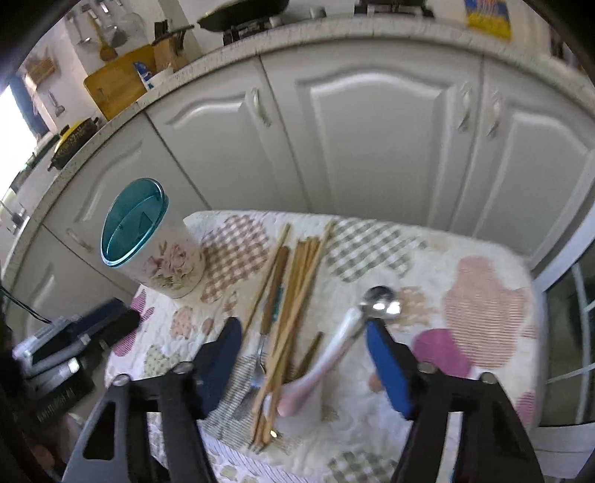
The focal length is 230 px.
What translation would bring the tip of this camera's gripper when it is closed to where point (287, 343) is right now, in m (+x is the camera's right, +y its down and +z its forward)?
(-0.014, 0.044, 0.093)

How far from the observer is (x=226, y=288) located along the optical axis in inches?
11.20

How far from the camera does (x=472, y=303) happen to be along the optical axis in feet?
0.633

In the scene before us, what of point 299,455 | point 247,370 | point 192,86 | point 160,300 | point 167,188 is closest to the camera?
point 299,455

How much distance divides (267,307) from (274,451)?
0.158 meters

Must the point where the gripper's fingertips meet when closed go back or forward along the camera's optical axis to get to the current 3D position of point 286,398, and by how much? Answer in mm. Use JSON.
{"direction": "forward", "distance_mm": 58}

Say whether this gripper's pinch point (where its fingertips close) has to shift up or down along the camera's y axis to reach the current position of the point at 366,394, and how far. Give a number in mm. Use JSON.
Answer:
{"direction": "down", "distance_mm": 84}

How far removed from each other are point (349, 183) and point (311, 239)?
371 millimetres

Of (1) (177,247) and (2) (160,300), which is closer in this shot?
(1) (177,247)

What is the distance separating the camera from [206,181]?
750 millimetres

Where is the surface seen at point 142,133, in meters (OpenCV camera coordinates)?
(-0.505, -0.419, 0.514)

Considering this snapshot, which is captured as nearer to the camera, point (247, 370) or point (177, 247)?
point (247, 370)

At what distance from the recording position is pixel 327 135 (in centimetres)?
47.0

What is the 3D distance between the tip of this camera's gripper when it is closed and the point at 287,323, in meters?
0.108

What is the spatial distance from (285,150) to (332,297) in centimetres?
45.6

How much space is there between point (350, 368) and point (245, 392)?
111 mm

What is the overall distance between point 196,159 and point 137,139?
8.89 inches

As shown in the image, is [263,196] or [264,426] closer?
[264,426]

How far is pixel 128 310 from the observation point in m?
0.127

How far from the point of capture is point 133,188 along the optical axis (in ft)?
0.808

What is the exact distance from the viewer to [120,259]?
0.648 ft

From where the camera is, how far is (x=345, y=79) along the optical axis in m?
0.335

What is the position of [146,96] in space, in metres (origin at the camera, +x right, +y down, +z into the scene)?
(-0.443, -0.482, 0.410)

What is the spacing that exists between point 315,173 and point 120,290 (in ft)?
2.288

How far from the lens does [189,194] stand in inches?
31.10

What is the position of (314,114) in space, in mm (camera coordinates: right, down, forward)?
(32, -332, 431)

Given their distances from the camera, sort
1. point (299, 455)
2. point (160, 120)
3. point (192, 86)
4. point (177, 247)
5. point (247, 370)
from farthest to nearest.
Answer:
point (160, 120)
point (192, 86)
point (177, 247)
point (247, 370)
point (299, 455)
